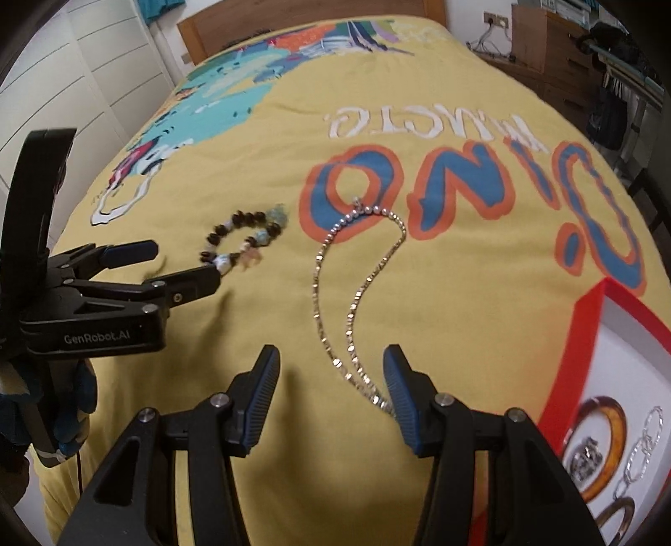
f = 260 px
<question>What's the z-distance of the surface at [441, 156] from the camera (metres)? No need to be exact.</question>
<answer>It's 0.21 m away.</answer>
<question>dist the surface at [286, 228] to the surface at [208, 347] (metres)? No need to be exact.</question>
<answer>Roughly 0.10 m in a straight line.</answer>
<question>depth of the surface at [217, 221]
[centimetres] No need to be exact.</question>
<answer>It's about 22 cm away.</answer>
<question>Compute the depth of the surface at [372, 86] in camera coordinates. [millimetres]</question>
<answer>360 mm from the camera.</answer>
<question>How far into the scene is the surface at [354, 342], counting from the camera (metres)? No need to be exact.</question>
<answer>It's 0.14 m away.</answer>
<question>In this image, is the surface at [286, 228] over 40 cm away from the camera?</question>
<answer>No.</answer>
